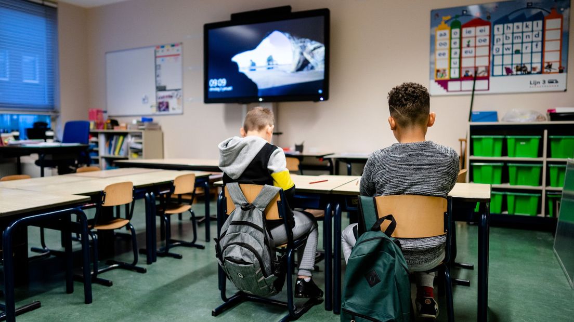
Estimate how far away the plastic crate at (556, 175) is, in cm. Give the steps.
Edge pixels: (557, 164), (557, 187)
Physical size ≈ 22.1 cm
Apparent size = 187 - 164 = 23 px
Focal length ≈ 400 px
Depth = focal length × physical size / apparent size = 400 × 22.1 / 23 = 384.3 cm
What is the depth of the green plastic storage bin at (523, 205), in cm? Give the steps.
Edge pixels: (506, 203), (539, 203)
Physical size ≈ 31.9 cm
Apparent size = 539 - 506 = 33 px
Depth = focal length × physical size / apparent size = 400 × 31.9 / 33 = 386.7 cm
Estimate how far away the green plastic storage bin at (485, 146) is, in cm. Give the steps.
Edge pixels: (472, 146), (502, 146)
Physical size ≈ 31.1 cm
Apparent size = 502 - 472 = 30 px
Depth = focal length × physical size / apparent size = 400 × 31.1 / 30 = 414.7 cm
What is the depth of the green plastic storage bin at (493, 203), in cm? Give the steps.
Edge pixels: (476, 202), (503, 202)
Physical size ≈ 26.9 cm
Apparent size = 503 - 476 = 27 px
Depth = focal length × physical size / apparent size = 400 × 26.9 / 27 = 398.5 cm
